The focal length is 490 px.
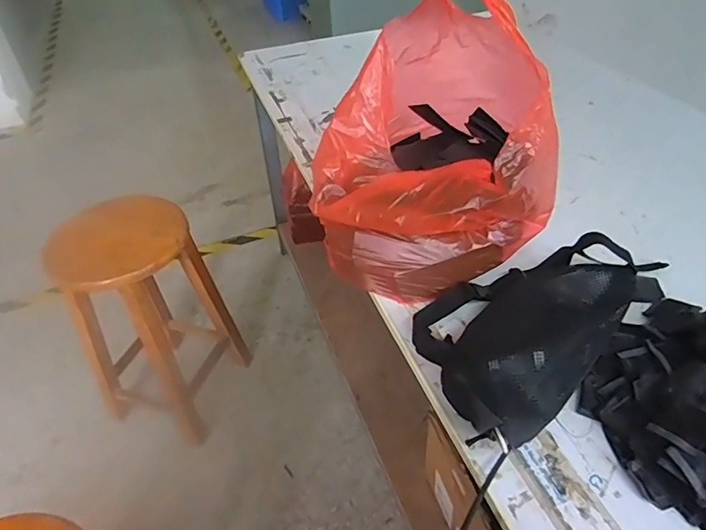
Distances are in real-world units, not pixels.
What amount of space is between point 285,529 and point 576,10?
1595 millimetres

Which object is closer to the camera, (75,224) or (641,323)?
(641,323)

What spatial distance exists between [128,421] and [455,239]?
1.208 metres

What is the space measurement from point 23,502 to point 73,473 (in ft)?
0.383

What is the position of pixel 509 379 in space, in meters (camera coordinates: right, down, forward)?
(0.164, 0.117, 0.516)

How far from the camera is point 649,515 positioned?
1.578 ft

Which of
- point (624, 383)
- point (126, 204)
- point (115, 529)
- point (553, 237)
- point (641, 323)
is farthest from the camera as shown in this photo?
point (115, 529)

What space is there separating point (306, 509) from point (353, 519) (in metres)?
0.116

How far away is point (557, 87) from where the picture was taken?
1.611 metres

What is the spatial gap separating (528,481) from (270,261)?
151.6cm

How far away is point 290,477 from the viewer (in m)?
1.313

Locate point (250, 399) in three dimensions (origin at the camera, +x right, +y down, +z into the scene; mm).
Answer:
(-301, 394, 1518)

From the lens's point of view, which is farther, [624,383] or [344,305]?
[344,305]

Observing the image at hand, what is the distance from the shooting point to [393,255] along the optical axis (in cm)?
66.8

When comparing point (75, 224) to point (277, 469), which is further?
point (277, 469)

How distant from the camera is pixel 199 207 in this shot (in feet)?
7.123

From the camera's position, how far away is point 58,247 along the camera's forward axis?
1185 mm

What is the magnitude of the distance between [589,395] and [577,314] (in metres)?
0.106

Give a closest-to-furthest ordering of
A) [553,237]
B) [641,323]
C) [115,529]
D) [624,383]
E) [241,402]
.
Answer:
[624,383] → [641,323] → [553,237] → [115,529] → [241,402]

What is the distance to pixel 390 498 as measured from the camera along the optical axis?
124.7 centimetres

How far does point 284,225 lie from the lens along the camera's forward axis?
173.9 centimetres

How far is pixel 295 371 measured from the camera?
1555 millimetres

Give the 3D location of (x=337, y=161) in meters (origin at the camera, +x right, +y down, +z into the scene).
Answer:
(-0.022, -0.154, 0.712)
